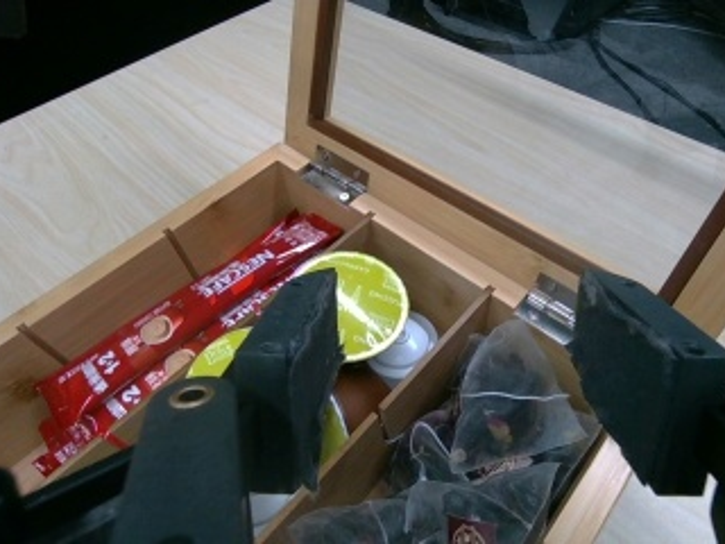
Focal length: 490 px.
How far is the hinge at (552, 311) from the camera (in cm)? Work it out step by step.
True size ≈ 2.1 cm
Opposite edges: (540, 330), (567, 288)
Apparent size = sqrt((567 - 540)^2 + (330 - 288)^2) = 50 px
Depth = focal length * true size / apparent size = 490 * 2.1 / 50 = 20.6 cm
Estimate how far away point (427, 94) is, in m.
0.223
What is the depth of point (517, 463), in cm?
18.8
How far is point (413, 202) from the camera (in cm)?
23.4
